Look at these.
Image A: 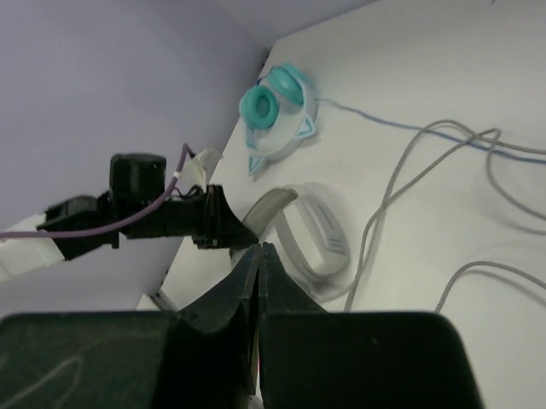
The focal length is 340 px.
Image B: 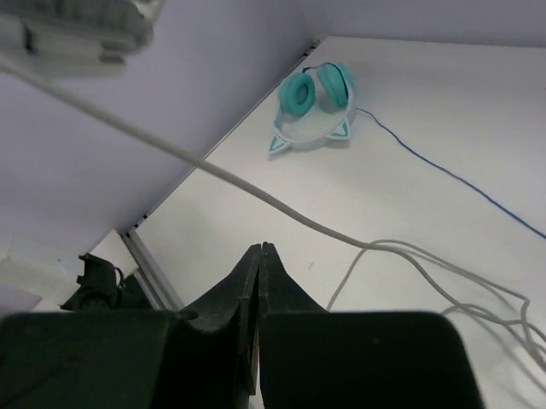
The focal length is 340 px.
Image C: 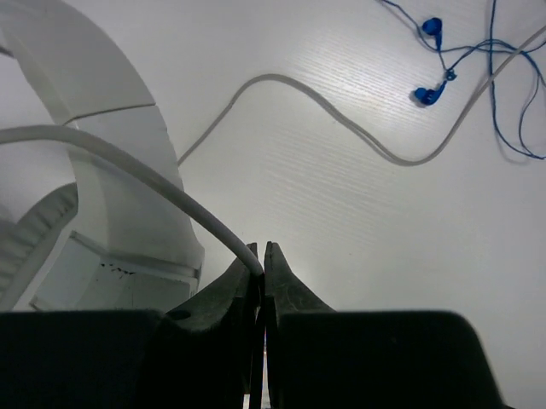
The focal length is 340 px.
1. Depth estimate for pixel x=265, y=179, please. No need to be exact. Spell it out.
thirty-six centimetres
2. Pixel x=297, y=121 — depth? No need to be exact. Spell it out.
thirty-five centimetres
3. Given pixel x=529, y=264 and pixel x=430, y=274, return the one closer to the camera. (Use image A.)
pixel x=529, y=264
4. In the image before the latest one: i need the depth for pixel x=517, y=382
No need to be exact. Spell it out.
thirty-two centimetres
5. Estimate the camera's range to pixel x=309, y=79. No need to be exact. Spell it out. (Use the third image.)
thirty-five centimetres
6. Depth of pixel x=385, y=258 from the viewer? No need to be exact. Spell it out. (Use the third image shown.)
thirty-eight centimetres
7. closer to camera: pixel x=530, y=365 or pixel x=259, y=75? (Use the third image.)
pixel x=259, y=75
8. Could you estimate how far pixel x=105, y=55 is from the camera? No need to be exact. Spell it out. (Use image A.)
seventy-one centimetres
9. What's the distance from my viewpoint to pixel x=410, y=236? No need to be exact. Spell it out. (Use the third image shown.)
thirty-seven centimetres
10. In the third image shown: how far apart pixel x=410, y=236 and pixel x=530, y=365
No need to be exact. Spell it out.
twenty-two centimetres
